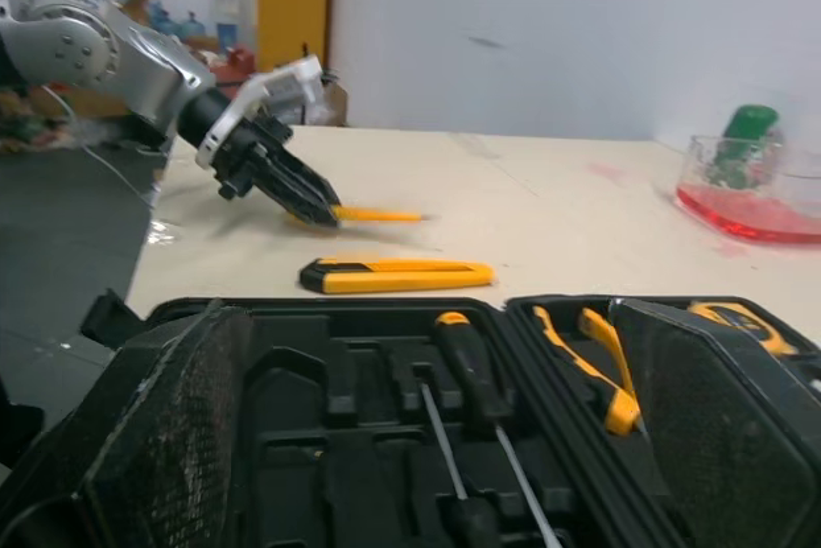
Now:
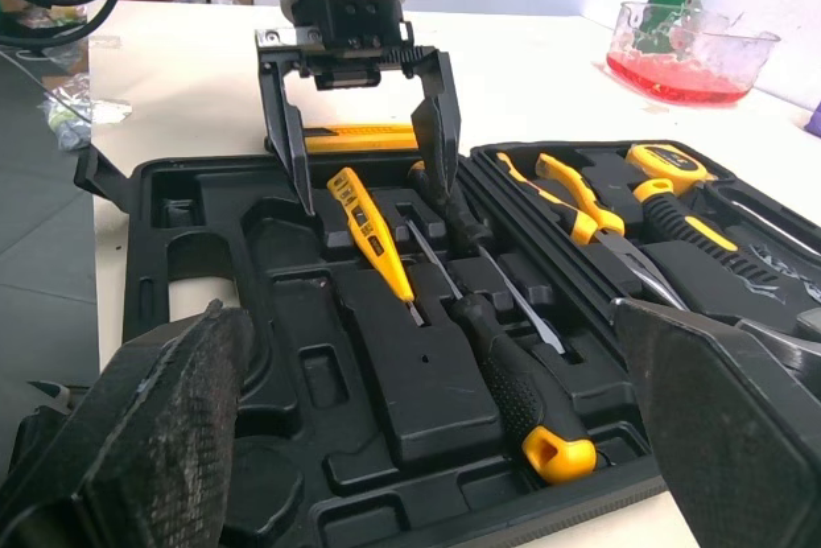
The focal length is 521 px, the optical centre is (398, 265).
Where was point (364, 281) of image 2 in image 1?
[356, 465]
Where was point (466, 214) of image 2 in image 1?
[488, 384]
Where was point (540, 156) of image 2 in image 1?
[583, 311]
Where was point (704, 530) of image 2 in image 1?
on the gripper
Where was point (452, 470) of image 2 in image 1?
out of view
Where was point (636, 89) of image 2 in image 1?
[710, 225]
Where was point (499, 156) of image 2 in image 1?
[536, 311]
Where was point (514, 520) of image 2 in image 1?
out of view
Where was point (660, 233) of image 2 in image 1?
hidden
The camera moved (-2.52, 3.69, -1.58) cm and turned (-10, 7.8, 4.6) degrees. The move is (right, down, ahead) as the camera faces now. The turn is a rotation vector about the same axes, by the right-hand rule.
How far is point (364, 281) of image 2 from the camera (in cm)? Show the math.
Same point in image 1: (356, 465)
Lens distortion: small
With the camera's turn undone = (356, 465) rotated by (10, -7.8, -4.6) degrees = (299, 374)
Parallax in y = 374 - 281 = 93 px
Pixels from centre = 374 - 265 = 109 px
Depth = (focal length * move down - pixels from centre * move ahead) / parallax = (521 * 3.69 - 109 * (-1.58)) / 93 = (1922.49 - (-172.22)) / 93 = 2094.71 / 93 = 22.5 cm
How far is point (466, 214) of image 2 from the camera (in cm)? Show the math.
Same point in image 1: (488, 384)
Lens distortion: small
With the camera's turn undone = (488, 384) rotated by (10, -7.8, -4.6) degrees = (420, 286)
Parallax in y = 286 - 214 = 72 px
Pixels from centre = 286 - 265 = 21 px
Depth = (focal length * move down - pixels from centre * move ahead) / parallax = (521 * 3.69 - 21 * (-1.58)) / 72 = (1922.49 - (-33.18)) / 72 = 1955.67 / 72 = 27.2 cm
